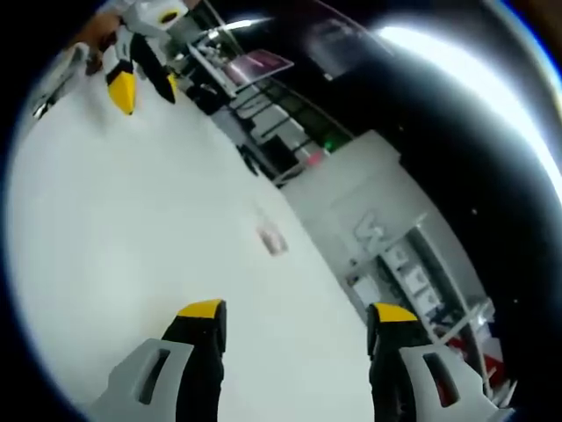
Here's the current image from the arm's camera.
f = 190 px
| camera-to-spot at pixel column 182, row 205 distance | 19.2 cm |
| lens-to-spot at pixel column 253, row 242 distance | 32.5 cm |
| the spot at pixel column 355, row 214 depth | 275.1 cm |
| the spot at pixel column 433, row 295 depth estimate | 155.5 cm |
| depth reading for the spot at pixel column 371, row 200 | 273.0 cm |
| the spot at pixel column 355, row 214–the spot at pixel column 371, row 200 distance | 35.0 cm |
